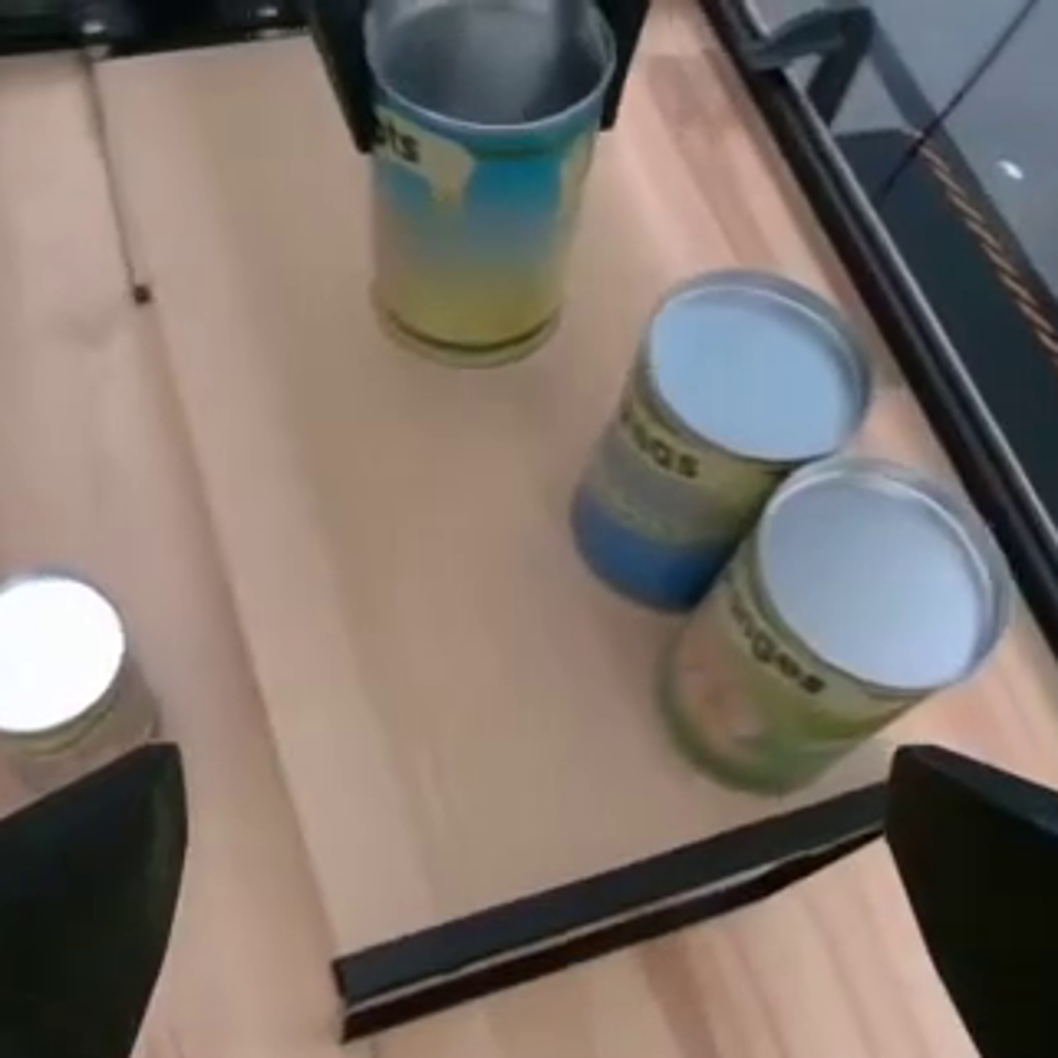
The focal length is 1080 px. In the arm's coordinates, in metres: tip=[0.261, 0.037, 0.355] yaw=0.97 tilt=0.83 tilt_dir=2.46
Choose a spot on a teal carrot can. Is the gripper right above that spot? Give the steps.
Teal carrot can: pixel (496, 67)
Where the gripper would land: (402, 1053)
Gap right in the picture ≈ 0.008 m
Gap up in the picture ≈ 0.226 m
Picture right, in the arm's axes = (cos(yaw), sin(yaw)) = (cos(0.97), sin(0.97)) = (0.565, 0.825)
Picture up, in the arm's axes = (-sin(yaw), cos(yaw)) = (-0.825, 0.565)
Move = gap right · picture right + gap up · picture up = 0.008 · (0.565, 0.825) + 0.226 · (-0.825, 0.565) = (-0.182, 0.134) m
Target = tip + move = (0.261, 0.037) + (-0.182, 0.134) = (0.079, 0.171) m
Distance to move = √((-0.182)² + 0.134²) = 0.226 m
Lined up (within 0.02 m)? 0.226 ≥ 0.02, so no
